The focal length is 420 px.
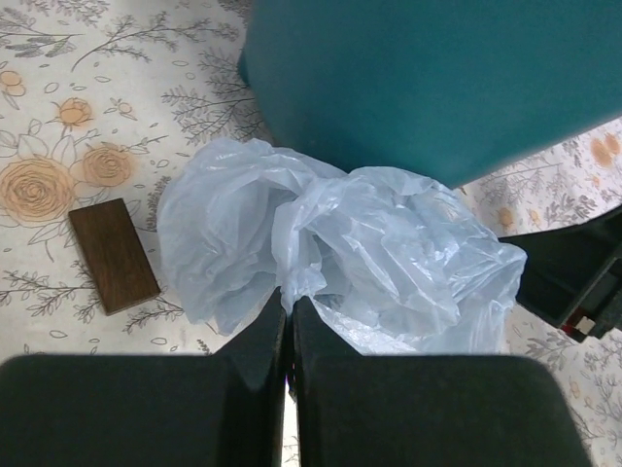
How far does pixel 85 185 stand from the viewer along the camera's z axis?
0.792 feet

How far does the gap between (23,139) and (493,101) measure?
0.249 m

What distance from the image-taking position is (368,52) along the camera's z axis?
0.630 feet

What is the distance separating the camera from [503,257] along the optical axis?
212 millimetres

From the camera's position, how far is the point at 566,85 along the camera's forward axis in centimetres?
16.7

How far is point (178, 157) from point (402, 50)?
0.161 m

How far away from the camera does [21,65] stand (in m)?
0.245

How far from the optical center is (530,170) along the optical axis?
1.493 feet

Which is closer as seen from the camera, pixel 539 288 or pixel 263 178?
pixel 263 178

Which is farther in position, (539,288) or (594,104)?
(539,288)

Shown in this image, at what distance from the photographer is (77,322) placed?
0.219 meters

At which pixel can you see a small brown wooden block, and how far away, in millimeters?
(114, 255), 224 millimeters

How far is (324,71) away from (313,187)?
8.7 cm

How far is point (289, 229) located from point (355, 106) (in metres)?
0.098

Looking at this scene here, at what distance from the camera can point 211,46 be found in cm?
31.3

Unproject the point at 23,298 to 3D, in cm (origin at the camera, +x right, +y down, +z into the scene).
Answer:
(-15.0, 3.4, 21.0)

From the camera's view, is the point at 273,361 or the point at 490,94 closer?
the point at 273,361

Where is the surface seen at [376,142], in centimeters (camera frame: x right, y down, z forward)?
(3.6, -5.0, 23.1)
